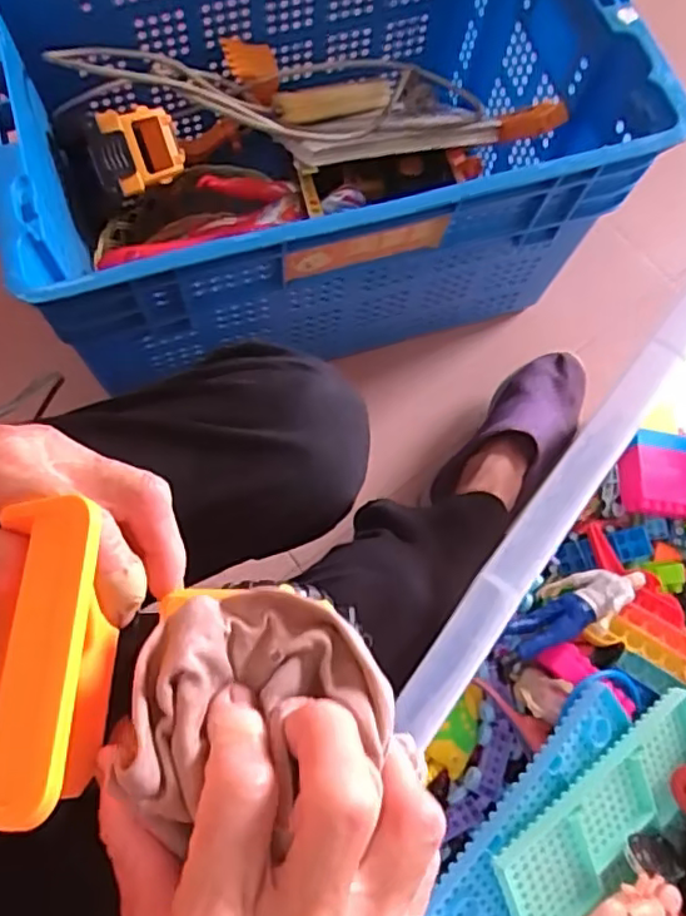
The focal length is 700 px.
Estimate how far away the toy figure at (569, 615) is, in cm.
64.5
